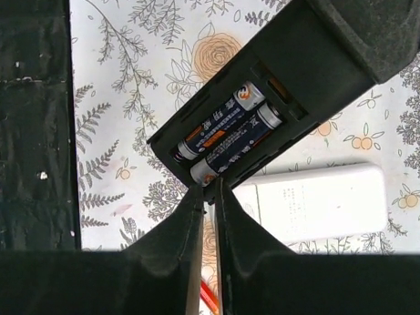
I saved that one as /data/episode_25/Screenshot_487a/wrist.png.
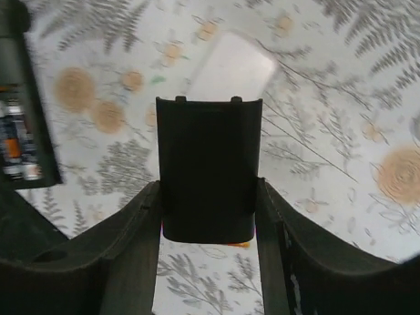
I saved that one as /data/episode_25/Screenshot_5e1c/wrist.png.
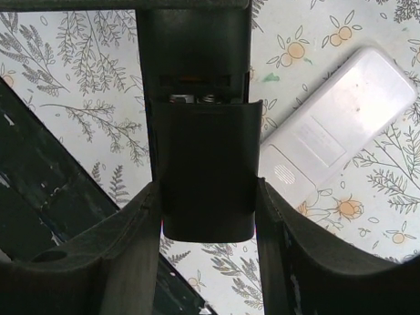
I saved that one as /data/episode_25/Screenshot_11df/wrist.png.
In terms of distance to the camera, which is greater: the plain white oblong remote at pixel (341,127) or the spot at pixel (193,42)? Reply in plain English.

Looks like the plain white oblong remote at pixel (341,127).

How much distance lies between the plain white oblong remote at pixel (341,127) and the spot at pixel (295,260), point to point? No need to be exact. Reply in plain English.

The distance is about 20cm.

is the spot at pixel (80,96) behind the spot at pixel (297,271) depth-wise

yep

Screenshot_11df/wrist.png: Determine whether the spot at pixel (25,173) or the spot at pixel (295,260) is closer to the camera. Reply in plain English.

That's the spot at pixel (295,260).

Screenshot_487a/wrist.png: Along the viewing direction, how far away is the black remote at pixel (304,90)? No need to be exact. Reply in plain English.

Around 12cm.

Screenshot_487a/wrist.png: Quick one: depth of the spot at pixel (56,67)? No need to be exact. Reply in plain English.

28cm from the camera.

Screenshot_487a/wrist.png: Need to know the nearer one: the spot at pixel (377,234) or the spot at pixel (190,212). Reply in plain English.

The spot at pixel (190,212), by the look of it.

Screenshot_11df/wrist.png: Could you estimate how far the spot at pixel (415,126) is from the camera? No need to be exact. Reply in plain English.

That's 27cm.

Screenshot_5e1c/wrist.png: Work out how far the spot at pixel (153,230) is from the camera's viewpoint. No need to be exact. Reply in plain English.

Somewhere near 11cm.

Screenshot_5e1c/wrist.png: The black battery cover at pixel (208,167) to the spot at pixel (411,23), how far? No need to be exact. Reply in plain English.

About 22cm.

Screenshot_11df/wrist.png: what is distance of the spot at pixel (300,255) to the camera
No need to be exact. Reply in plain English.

Depth: 8cm.

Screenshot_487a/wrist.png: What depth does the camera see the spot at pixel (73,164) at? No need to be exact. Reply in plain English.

Looks like 29cm.

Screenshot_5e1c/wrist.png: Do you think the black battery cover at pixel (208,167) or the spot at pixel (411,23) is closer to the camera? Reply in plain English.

The black battery cover at pixel (208,167).

